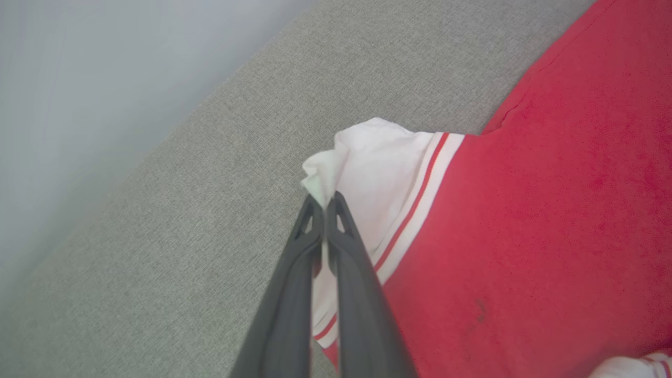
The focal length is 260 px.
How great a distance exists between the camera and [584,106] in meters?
0.19

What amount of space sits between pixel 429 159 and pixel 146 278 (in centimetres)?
23.8

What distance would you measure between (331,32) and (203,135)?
157mm

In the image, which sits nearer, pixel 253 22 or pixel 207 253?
pixel 207 253

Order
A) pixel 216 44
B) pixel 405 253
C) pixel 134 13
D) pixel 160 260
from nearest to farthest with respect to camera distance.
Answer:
pixel 405 253 → pixel 160 260 → pixel 134 13 → pixel 216 44

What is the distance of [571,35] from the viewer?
0.686 feet

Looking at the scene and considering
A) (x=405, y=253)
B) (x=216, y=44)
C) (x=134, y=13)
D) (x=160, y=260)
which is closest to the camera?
(x=405, y=253)

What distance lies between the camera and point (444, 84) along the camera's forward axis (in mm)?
211

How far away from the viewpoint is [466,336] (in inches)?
6.29

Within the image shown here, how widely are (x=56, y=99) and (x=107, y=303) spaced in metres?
0.22

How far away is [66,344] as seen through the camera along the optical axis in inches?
7.50

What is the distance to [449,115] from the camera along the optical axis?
20.2cm

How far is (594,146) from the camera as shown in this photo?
0.18 meters

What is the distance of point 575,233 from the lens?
6.65 inches

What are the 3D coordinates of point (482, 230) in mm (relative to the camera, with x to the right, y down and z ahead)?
(103, 34, 175)

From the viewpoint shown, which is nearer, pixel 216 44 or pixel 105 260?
pixel 105 260

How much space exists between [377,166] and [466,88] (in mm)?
104

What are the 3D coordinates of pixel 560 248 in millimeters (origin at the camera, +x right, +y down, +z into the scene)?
(153, 46, 167)

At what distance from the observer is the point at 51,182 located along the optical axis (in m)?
0.30

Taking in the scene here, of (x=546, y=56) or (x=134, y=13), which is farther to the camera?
(x=134, y=13)

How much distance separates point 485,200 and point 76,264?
33.9 cm

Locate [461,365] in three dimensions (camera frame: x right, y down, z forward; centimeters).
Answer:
(8.0, 11.7, 15.6)

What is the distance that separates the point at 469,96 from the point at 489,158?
5.5 centimetres
